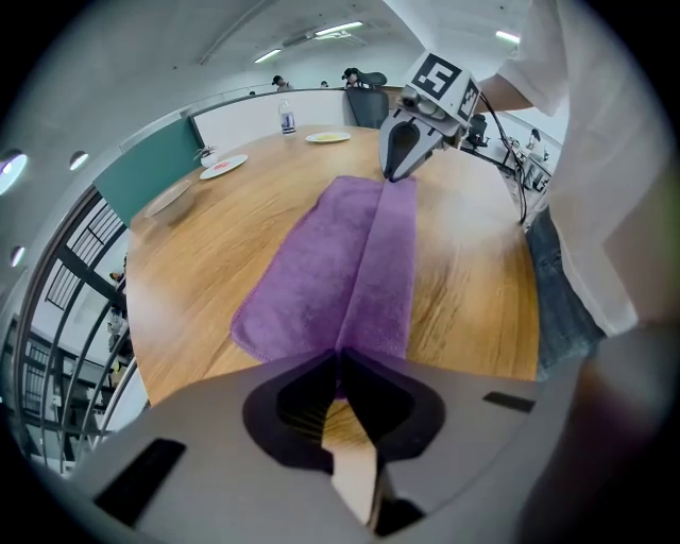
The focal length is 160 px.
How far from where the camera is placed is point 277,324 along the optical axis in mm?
124

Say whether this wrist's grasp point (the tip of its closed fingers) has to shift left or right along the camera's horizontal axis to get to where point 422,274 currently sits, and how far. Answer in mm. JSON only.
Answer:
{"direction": "right", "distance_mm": 76}

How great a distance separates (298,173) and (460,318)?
0.35 metres

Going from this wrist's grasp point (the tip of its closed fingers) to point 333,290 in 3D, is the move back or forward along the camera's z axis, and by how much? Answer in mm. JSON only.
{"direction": "forward", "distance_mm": 30}

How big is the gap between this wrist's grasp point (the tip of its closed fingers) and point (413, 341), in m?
0.05

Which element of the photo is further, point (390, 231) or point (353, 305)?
point (390, 231)

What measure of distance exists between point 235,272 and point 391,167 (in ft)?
0.89

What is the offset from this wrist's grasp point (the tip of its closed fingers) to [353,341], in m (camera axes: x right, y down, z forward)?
(0.004, 0.004, 0.013)

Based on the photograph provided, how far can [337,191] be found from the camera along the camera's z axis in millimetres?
234

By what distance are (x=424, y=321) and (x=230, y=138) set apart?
91.3 cm

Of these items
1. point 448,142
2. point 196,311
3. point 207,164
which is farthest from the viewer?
point 207,164

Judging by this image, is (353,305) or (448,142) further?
(448,142)

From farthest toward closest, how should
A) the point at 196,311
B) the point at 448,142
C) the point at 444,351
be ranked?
1. the point at 448,142
2. the point at 196,311
3. the point at 444,351

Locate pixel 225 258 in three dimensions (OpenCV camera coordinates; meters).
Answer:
(-0.136, -0.015, 0.169)

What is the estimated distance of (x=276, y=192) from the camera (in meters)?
0.25

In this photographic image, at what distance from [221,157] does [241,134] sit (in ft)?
0.59

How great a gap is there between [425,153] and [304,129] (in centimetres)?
75.6

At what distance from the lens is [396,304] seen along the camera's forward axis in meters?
0.14

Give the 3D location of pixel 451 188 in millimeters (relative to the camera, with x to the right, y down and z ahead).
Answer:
(220, -161, 253)

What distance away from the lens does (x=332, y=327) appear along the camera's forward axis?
0.426 feet

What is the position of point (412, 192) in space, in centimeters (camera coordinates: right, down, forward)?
(12.1, -12.7, 23.0)

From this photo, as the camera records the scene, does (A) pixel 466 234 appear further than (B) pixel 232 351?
Yes

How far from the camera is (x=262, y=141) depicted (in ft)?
1.75

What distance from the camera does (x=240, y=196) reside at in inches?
10.11

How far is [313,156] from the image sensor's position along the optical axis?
13.74 inches

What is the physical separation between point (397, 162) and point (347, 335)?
0.26 m

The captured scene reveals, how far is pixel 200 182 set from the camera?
34.4 centimetres
